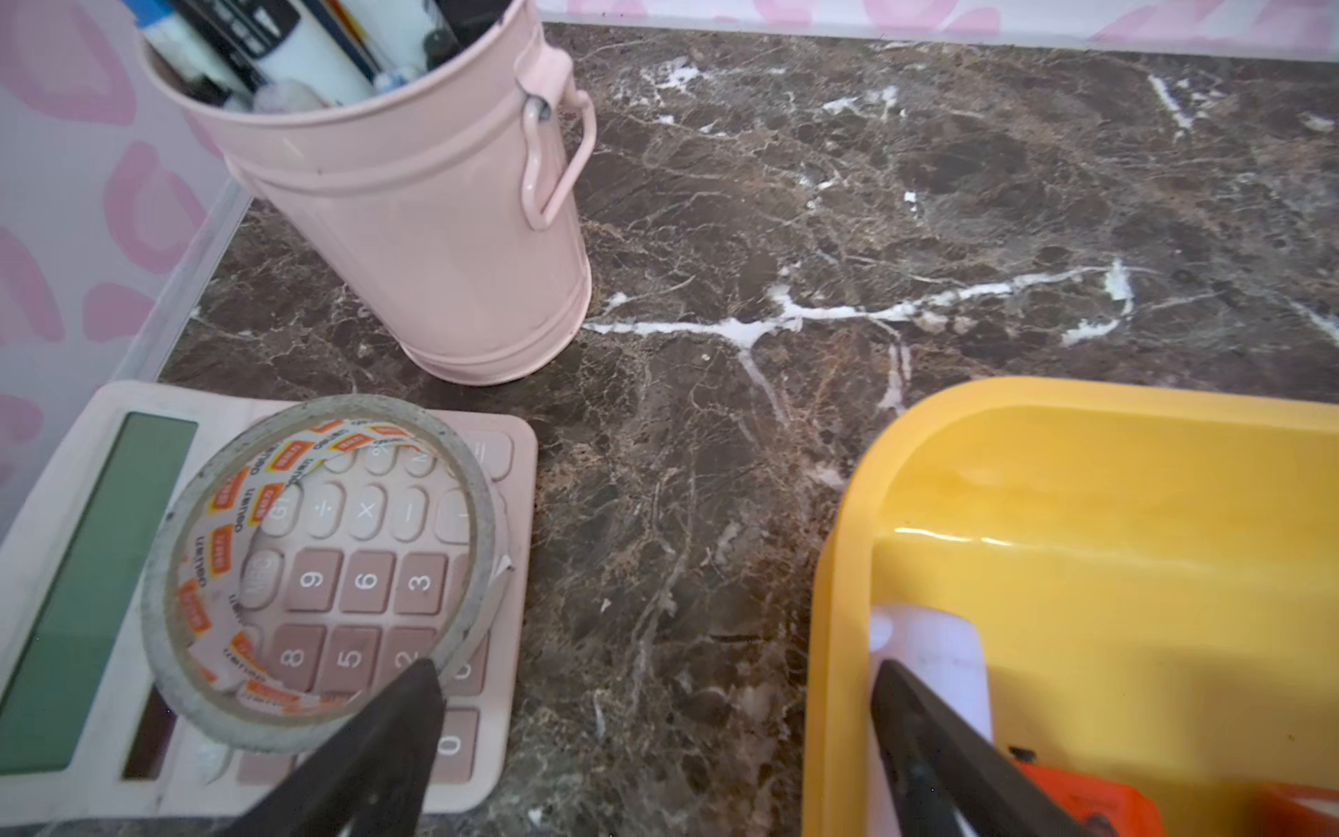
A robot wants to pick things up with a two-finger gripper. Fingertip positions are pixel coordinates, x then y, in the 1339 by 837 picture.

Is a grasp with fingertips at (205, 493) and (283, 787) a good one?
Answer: Yes

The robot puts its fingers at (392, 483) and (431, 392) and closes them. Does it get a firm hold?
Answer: No

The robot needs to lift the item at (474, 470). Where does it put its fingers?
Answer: [[121, 685], [327, 594]]

